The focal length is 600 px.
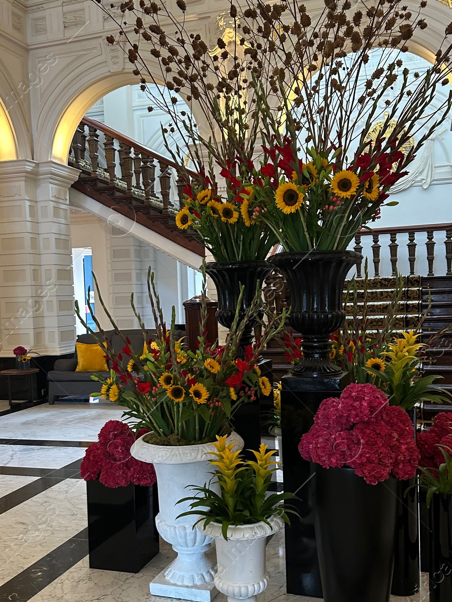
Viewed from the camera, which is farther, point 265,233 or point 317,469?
point 265,233

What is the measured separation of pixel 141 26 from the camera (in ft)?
5.61

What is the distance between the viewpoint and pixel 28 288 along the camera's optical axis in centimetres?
732

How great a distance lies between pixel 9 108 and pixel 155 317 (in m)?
6.05

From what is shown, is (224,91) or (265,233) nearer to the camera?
(224,91)

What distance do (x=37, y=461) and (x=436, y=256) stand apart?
24.7ft

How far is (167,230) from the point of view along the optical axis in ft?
26.2

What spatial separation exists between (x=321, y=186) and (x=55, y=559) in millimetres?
1862

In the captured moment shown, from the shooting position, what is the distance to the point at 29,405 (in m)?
7.04

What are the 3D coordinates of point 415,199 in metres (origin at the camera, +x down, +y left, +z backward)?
(-1.72, -3.22, -10.33)

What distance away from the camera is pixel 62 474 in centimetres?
387

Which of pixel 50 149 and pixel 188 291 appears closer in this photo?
pixel 50 149

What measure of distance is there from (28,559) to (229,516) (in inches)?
48.1

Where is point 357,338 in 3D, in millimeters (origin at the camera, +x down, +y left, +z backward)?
(132, -460, -2095)

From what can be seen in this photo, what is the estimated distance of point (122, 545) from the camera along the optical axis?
7.56 feet

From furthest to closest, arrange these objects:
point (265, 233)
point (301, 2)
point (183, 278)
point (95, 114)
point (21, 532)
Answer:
point (95, 114) → point (183, 278) → point (301, 2) → point (21, 532) → point (265, 233)

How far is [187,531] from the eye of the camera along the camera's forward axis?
6.74ft

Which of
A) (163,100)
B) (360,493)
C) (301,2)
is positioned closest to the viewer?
(360,493)

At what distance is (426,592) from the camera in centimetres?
206

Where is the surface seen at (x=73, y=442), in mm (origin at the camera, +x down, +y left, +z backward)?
(1158, 1243, -4874)

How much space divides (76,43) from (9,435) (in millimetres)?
4657

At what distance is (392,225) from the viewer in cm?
1041

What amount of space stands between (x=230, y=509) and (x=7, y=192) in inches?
256
